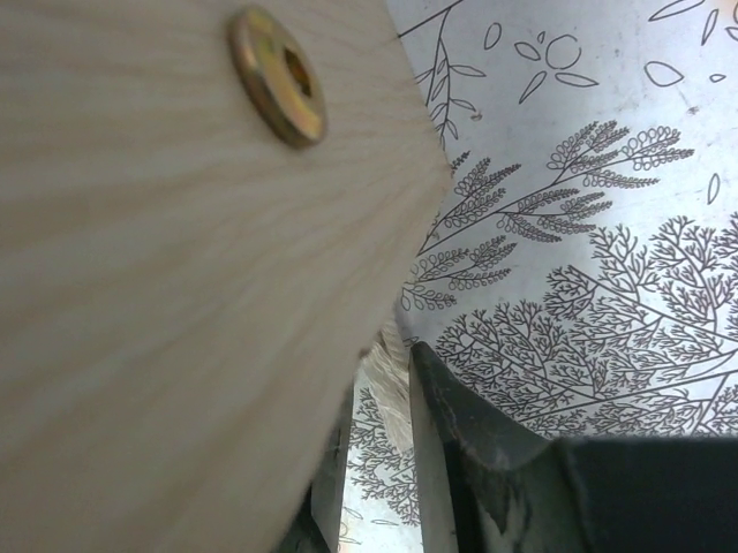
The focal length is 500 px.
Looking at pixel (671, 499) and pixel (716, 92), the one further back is pixel (716, 92).
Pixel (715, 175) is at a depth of 4.8 inches.
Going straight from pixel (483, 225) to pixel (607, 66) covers 1.9 inches.
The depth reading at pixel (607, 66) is 4.7 inches.
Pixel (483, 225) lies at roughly 5.5 inches from the camera.
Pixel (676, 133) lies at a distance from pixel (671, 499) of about 4.7 inches.
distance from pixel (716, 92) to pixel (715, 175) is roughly 0.8 inches
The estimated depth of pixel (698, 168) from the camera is 4.8 inches.
